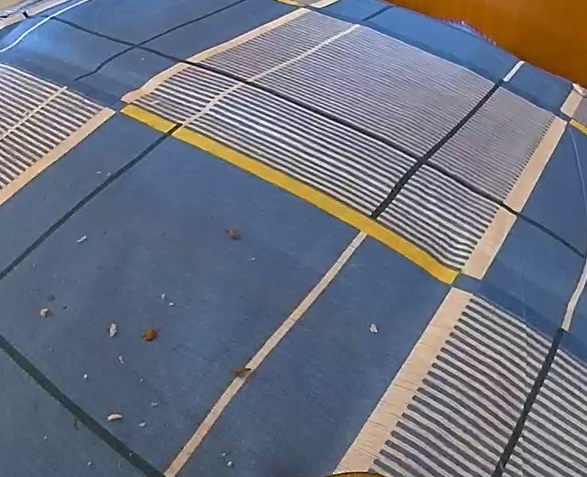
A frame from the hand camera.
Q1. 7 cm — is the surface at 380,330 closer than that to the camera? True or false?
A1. false

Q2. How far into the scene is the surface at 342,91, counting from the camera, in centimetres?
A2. 23.9

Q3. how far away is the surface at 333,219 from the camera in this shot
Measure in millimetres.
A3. 181

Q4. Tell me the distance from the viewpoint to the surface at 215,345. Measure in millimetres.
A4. 144

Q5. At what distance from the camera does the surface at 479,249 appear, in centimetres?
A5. 17.7

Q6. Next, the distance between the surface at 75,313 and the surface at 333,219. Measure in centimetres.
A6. 9.5

